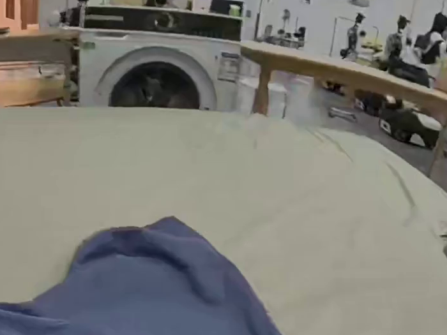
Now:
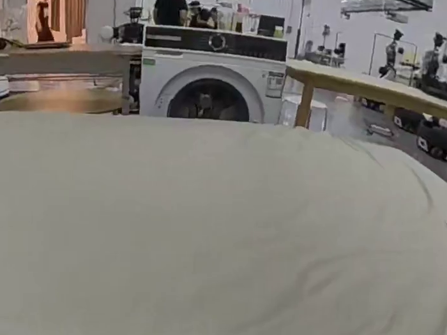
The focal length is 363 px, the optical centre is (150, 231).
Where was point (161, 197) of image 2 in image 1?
[68, 216]
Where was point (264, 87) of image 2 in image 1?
[216, 70]
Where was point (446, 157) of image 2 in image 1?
[409, 140]
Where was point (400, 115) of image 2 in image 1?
[362, 97]
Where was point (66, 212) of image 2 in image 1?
out of view
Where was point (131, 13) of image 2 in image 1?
out of view
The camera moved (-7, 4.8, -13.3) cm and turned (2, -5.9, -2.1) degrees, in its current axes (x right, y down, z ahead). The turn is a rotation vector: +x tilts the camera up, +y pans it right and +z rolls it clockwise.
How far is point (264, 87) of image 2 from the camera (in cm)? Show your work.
Match in image 1: (216, 70)
Lens distortion: too large to triangulate
Depth ≈ 135.4 cm
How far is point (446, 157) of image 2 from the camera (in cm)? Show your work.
Match in image 1: (409, 140)
Lens distortion: too large to triangulate
Depth ≈ 311.7 cm
